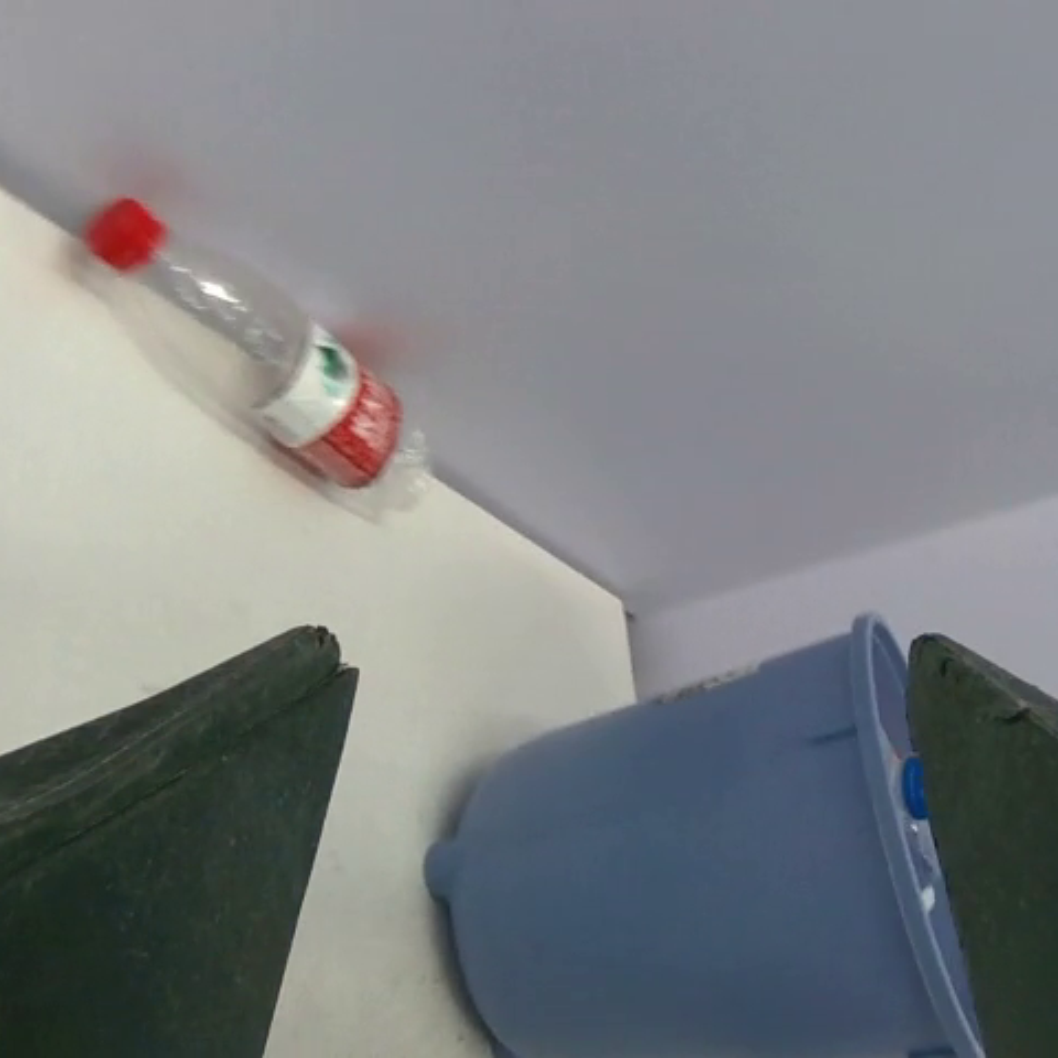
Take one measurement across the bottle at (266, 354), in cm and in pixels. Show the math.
Actual size ≈ 22.2 cm
Edge pixels: (103, 207), (419, 492)
Size in the image = sqrt((419 - 103)^2 + (492 - 207)^2) = 426 px
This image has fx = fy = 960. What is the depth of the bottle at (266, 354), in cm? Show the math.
Distance = focal length * actual size / size in the image = 960 * 22.2 / 426 = 50.0 cm
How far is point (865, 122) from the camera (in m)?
0.457
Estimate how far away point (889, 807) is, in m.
0.424
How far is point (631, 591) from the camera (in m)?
0.922
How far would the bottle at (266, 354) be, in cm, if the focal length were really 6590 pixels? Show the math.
Distance = focal length * actual size / size in the image = 6590 * 22.2 / 426 = 343.4 cm
